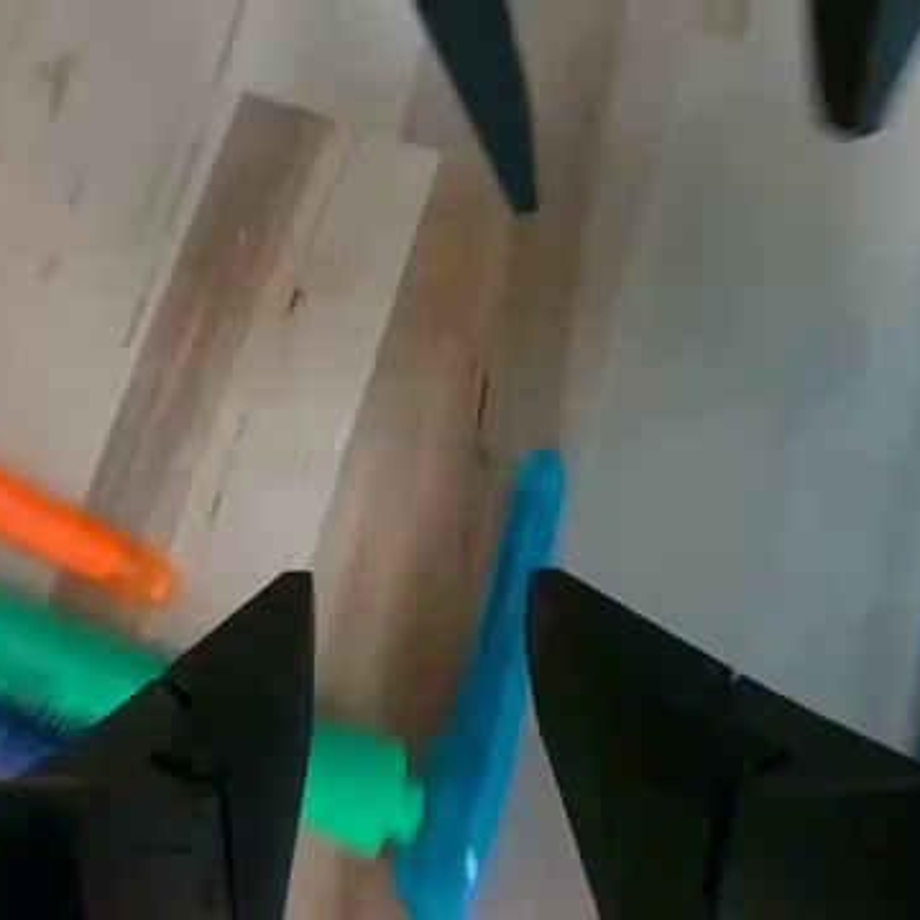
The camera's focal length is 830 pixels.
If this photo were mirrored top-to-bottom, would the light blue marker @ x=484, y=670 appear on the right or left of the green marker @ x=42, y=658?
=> right
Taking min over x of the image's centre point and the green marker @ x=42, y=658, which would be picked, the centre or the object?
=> the object
